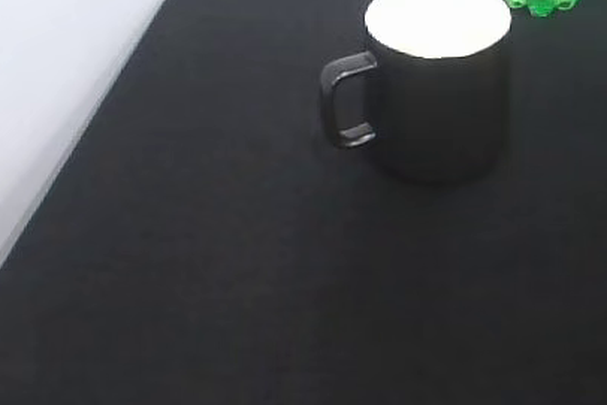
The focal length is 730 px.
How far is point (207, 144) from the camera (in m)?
0.464
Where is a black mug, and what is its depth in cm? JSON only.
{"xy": [431, 78], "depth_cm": 39.0}
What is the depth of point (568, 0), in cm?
57.0
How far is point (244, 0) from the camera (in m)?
0.587
